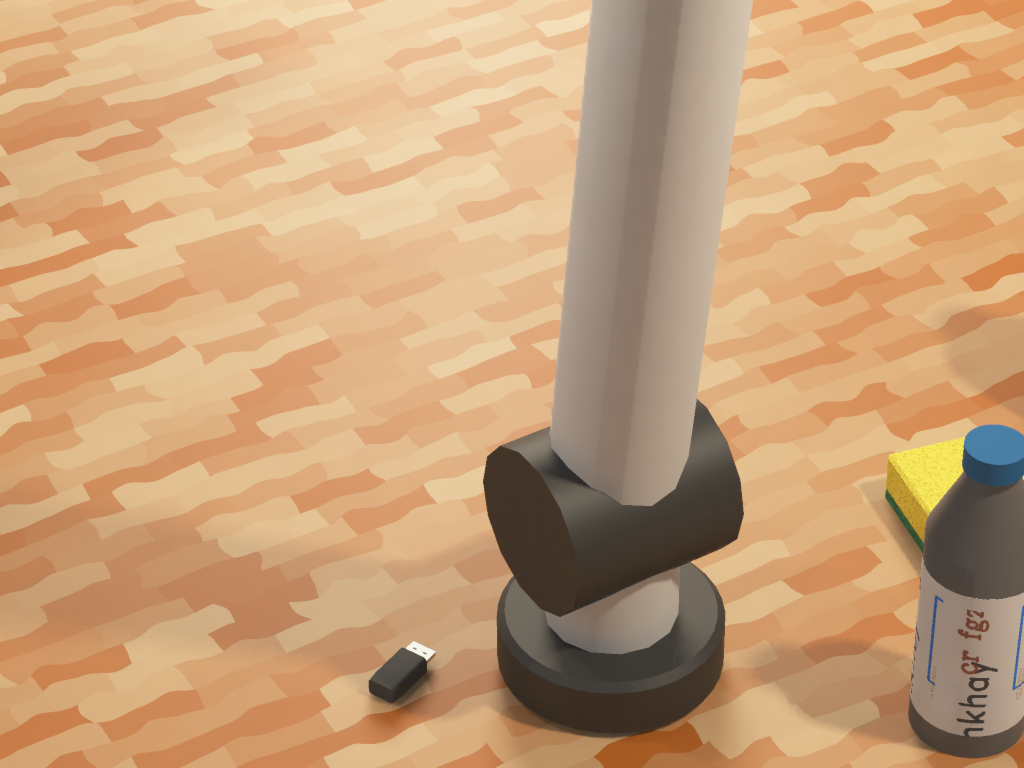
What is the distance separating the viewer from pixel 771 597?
1.67 metres

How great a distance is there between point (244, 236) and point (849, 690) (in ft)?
1.71

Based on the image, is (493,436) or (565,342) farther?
(493,436)

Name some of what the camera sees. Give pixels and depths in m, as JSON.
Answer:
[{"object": "plug", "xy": [400, 672], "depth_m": 1.611}]

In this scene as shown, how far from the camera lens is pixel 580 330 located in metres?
1.46

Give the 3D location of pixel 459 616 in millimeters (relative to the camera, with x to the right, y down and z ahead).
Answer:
(-27, 121, 1660)

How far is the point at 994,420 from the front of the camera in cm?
178.3

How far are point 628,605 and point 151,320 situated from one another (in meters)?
0.43

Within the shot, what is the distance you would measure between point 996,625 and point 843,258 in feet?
1.42

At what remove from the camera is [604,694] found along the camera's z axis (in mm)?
1569

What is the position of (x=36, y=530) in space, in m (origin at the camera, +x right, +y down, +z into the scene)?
(-0.256, 0.079, 1.717)

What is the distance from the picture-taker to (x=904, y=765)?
1571 millimetres

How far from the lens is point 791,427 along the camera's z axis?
5.841 ft

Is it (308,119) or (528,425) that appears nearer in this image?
(528,425)

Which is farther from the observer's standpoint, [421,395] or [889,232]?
[889,232]

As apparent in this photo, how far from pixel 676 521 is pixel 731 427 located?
25.3 cm

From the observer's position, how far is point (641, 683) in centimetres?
157.0

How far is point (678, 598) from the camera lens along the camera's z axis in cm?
160.1
